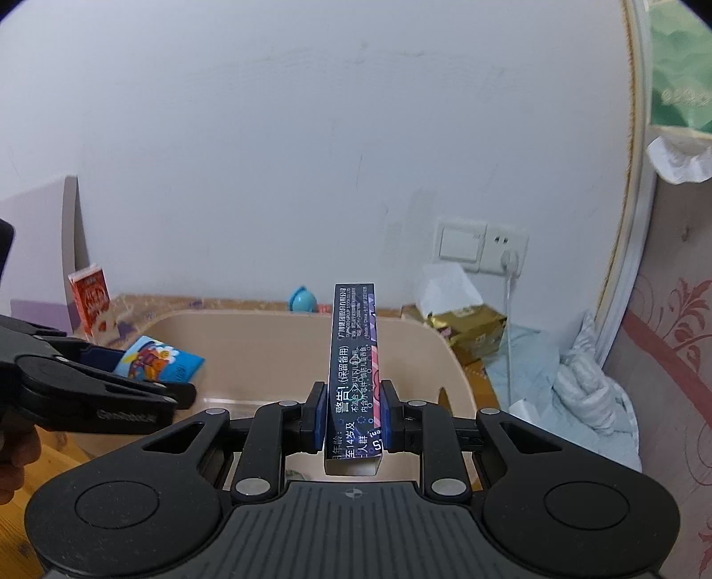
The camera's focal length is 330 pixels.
distance camera pixel (x=583, y=124)
(A) 17 in (B) 30 in
(A) 17 in

Quick one: the gold tissue box at (x=467, y=324) or the wall socket at (x=481, y=245), which is farther out from the camera?
(A) the gold tissue box (B) the wall socket
(B) the wall socket

How far from the camera would you say pixel (x=190, y=80) is?
(A) 9 in (B) 17 in
(B) 17 in

What's the length of the vector from pixel (x=240, y=335) to the gold tissue box at (x=467, y=324)?
(A) 6 in (B) 12 in
(B) 12 in

Is it the case that pixel (x=348, y=104) is closer to the camera than pixel (x=240, y=335)?
(A) Yes (B) No
(B) No

What's the range from the camera to pixel (x=456, y=269)?
(A) 11 in (B) 21 in
(B) 21 in

